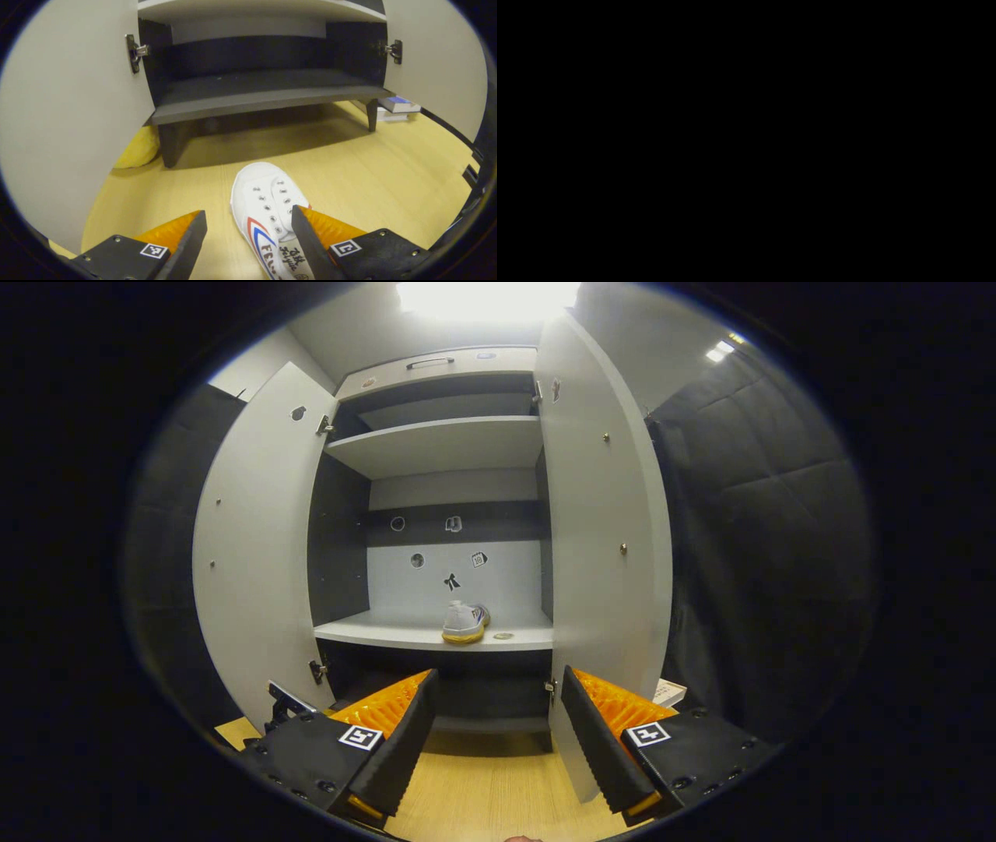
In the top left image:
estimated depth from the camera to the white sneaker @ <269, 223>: 14.9 centimeters.
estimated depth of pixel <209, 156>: 29.6 centimeters.
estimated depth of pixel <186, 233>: 10.4 centimeters.
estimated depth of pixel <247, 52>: 40.8 centimeters.
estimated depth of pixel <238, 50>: 40.1 centimeters.
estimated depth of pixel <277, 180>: 19.7 centimeters.
